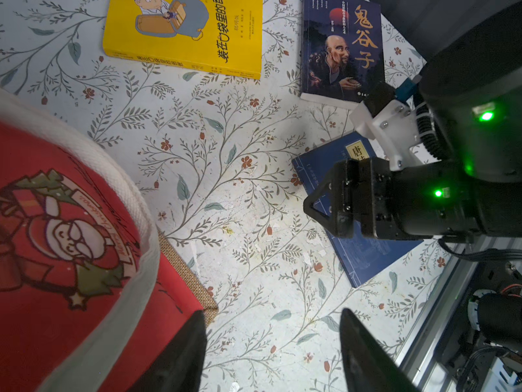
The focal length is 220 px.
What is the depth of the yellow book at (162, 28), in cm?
29.8
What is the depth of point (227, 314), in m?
0.258
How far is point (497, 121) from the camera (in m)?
0.091
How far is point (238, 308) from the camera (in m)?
0.262
